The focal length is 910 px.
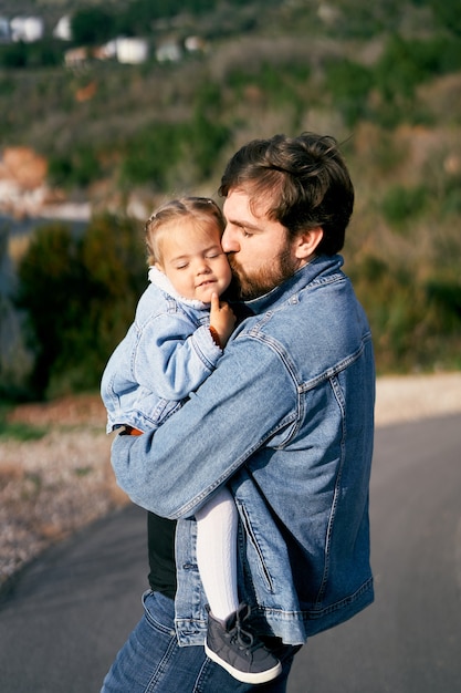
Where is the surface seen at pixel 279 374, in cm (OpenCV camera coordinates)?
(10, 6, 191)

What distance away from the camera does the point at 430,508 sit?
603 cm

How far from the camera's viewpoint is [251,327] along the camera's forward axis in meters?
2.01

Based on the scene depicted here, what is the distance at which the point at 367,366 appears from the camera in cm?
214

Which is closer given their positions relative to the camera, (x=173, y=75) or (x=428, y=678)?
(x=428, y=678)

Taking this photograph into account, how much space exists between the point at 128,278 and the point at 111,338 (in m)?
0.81

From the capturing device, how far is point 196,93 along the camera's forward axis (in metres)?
45.9

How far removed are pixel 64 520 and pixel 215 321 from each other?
12.5 ft

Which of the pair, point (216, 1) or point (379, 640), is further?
point (216, 1)

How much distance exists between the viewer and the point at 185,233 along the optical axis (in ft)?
7.47

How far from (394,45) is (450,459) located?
37.5 meters

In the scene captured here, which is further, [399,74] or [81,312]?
[399,74]

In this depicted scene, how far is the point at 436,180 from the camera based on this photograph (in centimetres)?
2553

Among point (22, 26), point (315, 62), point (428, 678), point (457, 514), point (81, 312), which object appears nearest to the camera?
point (428, 678)

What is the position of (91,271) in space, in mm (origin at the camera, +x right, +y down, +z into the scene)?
(-1674, -897, 10969)

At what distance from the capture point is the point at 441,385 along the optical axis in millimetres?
10242

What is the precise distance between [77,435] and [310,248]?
593 cm

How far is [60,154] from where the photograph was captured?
43.0m

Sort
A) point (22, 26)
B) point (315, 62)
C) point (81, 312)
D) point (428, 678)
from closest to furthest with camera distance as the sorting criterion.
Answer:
point (428, 678) < point (81, 312) < point (22, 26) < point (315, 62)

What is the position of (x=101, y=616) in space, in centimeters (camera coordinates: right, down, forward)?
(-63, 131, 446)

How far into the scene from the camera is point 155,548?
2244 mm

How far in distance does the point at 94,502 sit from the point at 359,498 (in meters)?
4.11

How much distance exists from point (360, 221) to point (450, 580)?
11654 mm
